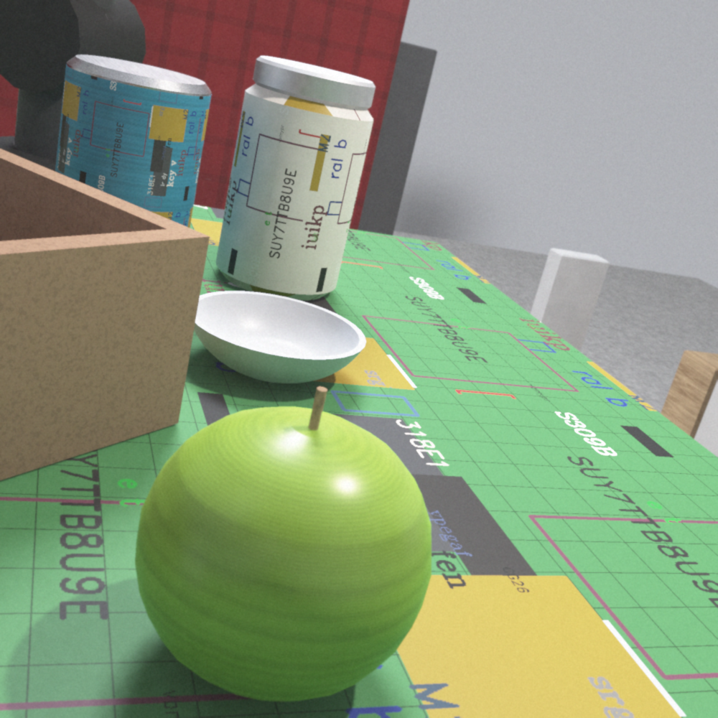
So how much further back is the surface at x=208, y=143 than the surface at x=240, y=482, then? 719mm
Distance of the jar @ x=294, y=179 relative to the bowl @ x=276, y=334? 99mm
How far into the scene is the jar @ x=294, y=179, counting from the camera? 488mm
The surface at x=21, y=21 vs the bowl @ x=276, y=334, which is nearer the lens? the bowl @ x=276, y=334
